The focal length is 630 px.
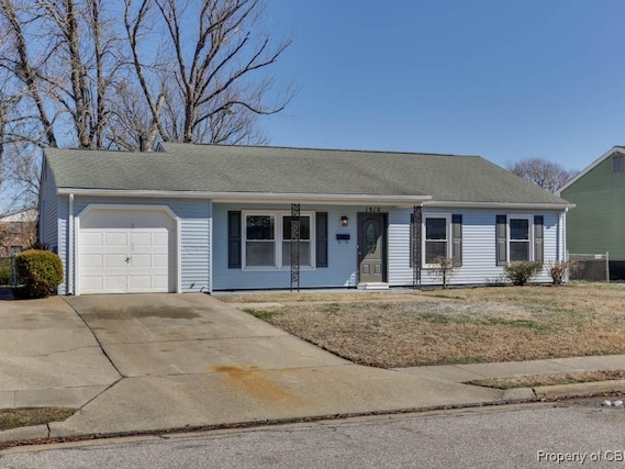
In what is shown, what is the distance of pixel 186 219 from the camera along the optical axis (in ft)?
54.4

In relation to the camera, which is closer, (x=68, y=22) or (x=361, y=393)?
(x=361, y=393)

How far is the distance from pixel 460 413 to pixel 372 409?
947 millimetres

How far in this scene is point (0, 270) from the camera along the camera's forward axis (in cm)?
2145

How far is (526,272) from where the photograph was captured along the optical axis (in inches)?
817

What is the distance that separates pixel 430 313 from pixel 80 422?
341 inches

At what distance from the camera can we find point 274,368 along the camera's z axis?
8.68 meters

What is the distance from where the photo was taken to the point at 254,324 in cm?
1196

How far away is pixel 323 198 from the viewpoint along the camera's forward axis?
1782 centimetres

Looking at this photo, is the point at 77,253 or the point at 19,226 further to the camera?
the point at 19,226

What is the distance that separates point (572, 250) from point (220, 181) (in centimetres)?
2477

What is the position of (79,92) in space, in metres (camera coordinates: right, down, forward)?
(-10.83, -6.59, 29.34)

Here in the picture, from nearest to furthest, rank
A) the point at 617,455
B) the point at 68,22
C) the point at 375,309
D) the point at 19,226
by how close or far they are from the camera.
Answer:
the point at 617,455, the point at 375,309, the point at 68,22, the point at 19,226

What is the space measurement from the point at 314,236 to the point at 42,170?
10083 mm

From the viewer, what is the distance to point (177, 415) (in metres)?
6.51

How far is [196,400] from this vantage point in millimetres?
7065

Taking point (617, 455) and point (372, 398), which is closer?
point (617, 455)

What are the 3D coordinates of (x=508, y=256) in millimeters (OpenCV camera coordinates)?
(6450, 725, 21047)

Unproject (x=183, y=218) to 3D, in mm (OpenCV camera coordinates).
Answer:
(-3368, -432, 16572)

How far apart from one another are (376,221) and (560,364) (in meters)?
10.5

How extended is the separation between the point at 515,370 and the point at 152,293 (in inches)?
400

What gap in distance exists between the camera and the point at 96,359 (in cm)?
883

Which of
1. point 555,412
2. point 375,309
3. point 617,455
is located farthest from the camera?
point 375,309
